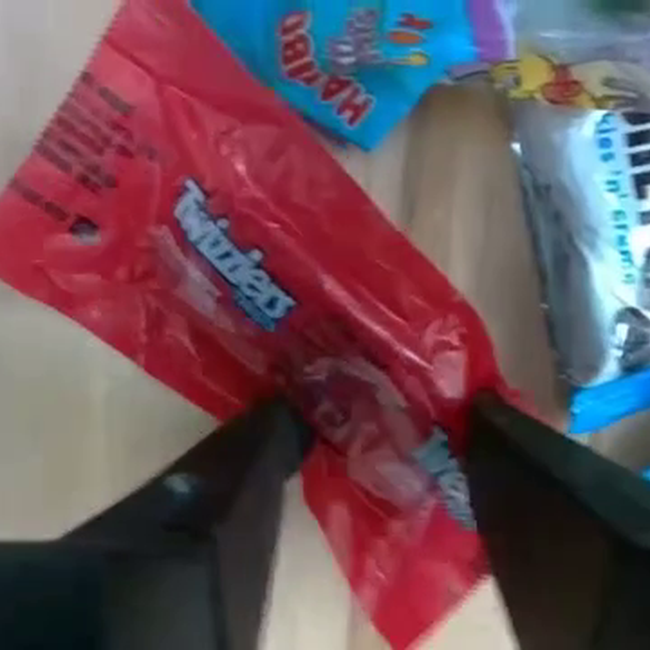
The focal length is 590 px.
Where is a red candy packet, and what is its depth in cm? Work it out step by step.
Pixel: (181, 224)
Endpoints: (58, 113), (465, 484)
Apparent span = √((465 − 58)² + (484 − 113)²) = 551 px
Physical span ≈ 8.1 cm
Distance from the camera = focal length × physical span ÷ apparent span = 590 × 8.1 ÷ 551 = 8.7 cm
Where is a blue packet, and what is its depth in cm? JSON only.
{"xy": [351, 56], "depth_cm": 8.2}
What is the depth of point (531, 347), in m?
0.101
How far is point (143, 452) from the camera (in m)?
0.096
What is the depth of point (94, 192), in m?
0.084
